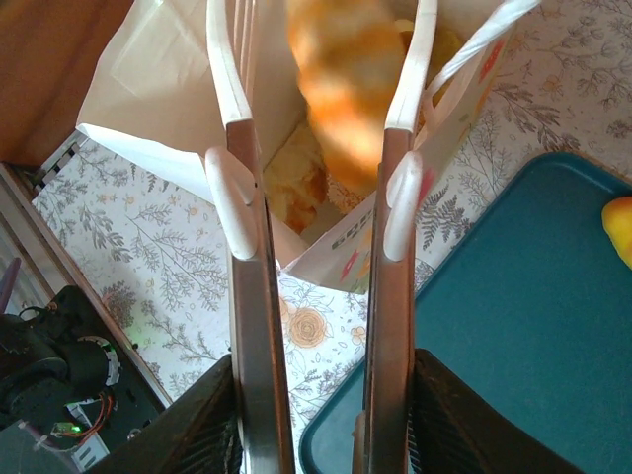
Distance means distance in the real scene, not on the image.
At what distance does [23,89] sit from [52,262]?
217 mm

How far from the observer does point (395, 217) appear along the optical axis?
8.1 cm

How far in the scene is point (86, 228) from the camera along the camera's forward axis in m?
0.471

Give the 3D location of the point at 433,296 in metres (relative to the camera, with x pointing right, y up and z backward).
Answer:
(0.107, -0.052, -0.355)

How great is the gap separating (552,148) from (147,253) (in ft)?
1.436

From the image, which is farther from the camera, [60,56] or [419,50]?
[60,56]

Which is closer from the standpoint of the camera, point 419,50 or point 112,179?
point 419,50

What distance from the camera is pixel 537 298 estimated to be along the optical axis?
0.333 metres

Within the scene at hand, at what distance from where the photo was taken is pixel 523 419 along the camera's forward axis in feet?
1.047

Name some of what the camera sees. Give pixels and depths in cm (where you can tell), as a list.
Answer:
- bag [148, 89]: 17.3 cm
- blurred bread [341, 118]

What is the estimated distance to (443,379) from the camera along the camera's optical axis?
74mm

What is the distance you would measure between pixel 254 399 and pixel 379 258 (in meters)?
0.039

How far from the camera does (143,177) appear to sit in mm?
463

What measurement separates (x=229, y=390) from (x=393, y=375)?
0.109 ft

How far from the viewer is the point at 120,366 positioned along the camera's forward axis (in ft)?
1.356

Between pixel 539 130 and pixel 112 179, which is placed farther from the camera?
pixel 112 179

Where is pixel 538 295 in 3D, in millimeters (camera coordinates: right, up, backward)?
(193, -48, -334)

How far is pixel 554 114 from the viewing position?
0.362 metres
